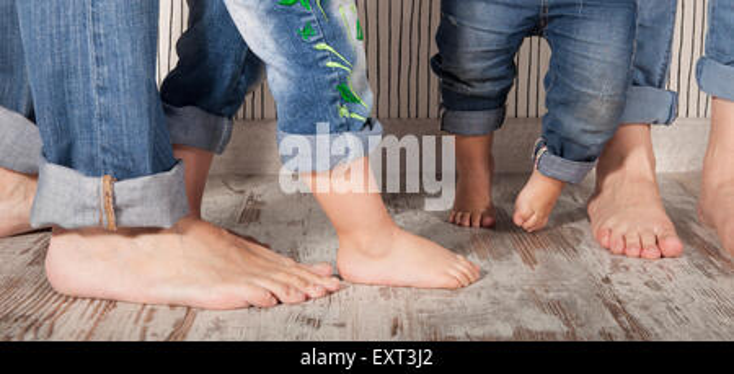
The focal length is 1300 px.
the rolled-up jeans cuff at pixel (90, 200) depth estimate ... 43 in
